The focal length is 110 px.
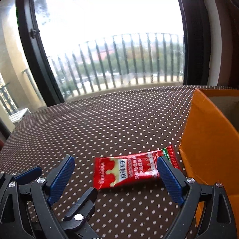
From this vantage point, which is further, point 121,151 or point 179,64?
point 179,64

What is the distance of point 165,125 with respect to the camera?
0.782 feet

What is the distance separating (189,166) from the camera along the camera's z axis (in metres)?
0.14

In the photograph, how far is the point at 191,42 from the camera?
365mm

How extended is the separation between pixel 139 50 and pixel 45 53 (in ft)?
1.53

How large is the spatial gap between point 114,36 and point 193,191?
57.8 centimetres

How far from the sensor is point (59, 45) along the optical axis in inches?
16.29

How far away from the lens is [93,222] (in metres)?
0.11

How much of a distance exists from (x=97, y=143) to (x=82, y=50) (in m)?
0.47

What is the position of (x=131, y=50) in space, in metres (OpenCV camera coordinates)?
(0.062, -0.339, 0.480)

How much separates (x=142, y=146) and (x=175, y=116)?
11.8 cm

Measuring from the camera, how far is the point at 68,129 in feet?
0.91

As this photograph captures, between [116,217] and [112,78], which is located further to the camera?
[112,78]

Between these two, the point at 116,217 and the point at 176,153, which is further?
the point at 176,153

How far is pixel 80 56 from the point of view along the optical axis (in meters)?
0.48

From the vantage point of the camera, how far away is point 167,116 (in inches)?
10.21

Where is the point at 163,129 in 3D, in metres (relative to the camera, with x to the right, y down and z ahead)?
(0.095, 0.020, 0.230)
